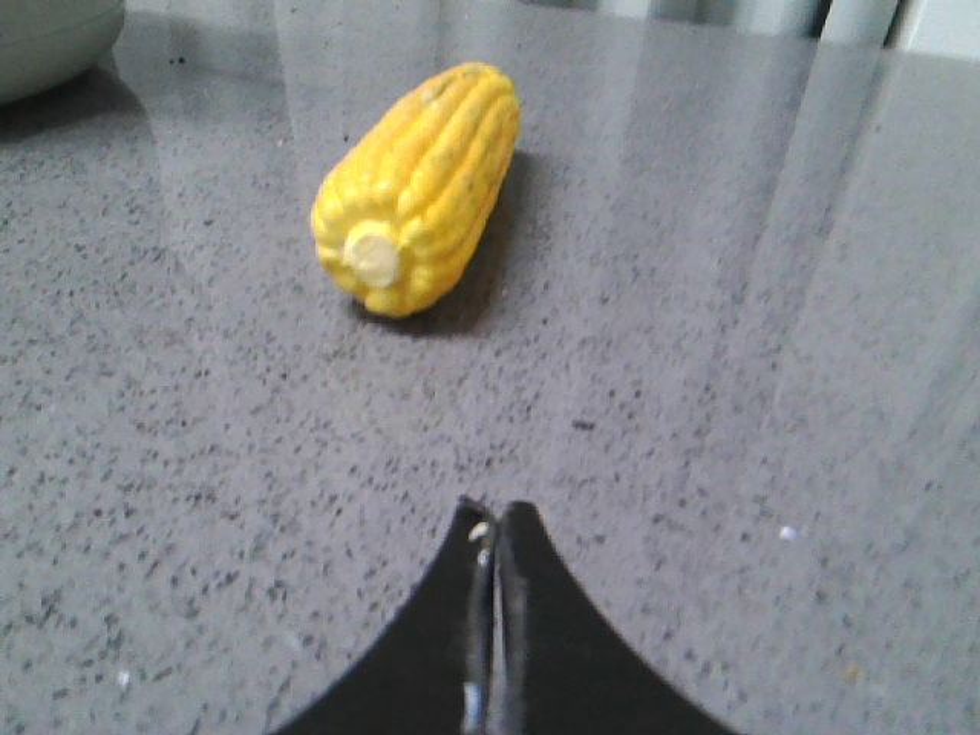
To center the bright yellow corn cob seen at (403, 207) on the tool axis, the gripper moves 2.5 centimeters left and 3.5 centimeters up.
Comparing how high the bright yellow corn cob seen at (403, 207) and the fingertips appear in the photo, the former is higher.
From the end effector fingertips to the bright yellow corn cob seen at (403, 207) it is 12.0 centimeters.
